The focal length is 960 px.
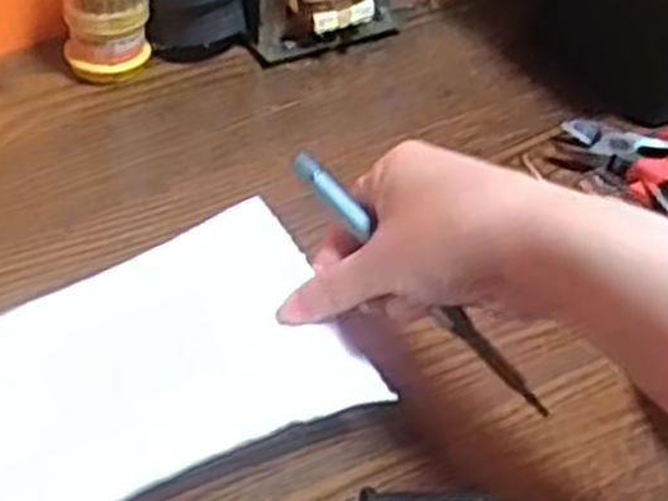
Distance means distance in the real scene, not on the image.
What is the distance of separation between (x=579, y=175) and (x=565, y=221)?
8.52 inches

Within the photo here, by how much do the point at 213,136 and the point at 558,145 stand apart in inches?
7.23

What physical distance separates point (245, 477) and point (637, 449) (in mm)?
155

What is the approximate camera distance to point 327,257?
1.324ft

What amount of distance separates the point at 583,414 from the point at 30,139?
0.318 metres

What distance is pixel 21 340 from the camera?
361mm

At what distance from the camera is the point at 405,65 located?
2.002ft

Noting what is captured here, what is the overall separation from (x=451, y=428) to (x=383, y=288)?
0.095m

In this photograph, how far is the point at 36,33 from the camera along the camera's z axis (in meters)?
0.578

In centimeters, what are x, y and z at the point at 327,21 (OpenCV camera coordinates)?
(-0.7, -13.5, 59.0)

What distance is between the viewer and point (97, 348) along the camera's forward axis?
0.373 m

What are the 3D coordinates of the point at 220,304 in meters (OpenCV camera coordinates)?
(-0.047, 0.022, 0.397)

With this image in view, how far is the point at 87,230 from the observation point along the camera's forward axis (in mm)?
478

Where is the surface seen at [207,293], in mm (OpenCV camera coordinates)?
(-53, 18, 396)

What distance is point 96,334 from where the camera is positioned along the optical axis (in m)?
0.375

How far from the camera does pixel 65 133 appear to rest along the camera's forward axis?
536mm

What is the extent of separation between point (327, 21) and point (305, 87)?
40mm

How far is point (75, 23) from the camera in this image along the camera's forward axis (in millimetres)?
549
